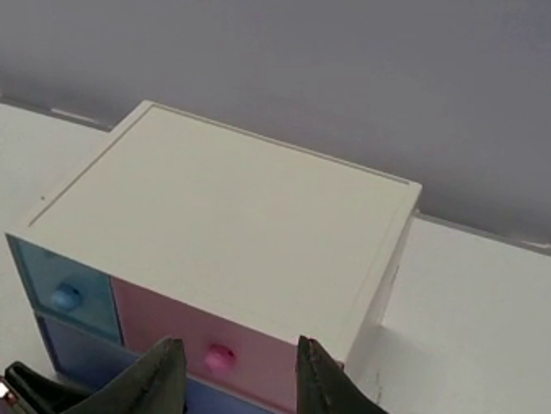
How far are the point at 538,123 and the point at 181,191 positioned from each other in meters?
0.359

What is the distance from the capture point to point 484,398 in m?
0.515

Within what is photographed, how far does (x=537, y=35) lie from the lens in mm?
565

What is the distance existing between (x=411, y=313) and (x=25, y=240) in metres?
0.345

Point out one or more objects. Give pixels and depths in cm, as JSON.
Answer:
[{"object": "cabinet", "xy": [233, 217], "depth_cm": 42.6}]

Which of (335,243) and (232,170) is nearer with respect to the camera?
(335,243)

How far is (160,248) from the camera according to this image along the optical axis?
40.1 cm

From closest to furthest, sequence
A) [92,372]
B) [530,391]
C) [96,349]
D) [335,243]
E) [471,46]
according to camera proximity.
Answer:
[335,243], [96,349], [92,372], [530,391], [471,46]

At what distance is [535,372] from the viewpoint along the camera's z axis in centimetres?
53.9

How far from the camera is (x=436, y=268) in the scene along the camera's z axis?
627 millimetres

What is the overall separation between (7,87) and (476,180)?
58.2 centimetres

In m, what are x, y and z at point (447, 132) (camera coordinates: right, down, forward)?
(0.171, -0.072, 0.648)

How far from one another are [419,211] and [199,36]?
0.988 feet

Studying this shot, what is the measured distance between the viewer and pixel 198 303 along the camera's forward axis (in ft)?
1.209

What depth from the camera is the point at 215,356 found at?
1.244ft

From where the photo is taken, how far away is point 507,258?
64.3cm

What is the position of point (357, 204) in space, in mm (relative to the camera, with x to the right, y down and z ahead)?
(56, -1, 442)

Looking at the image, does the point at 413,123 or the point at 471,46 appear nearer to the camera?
the point at 471,46
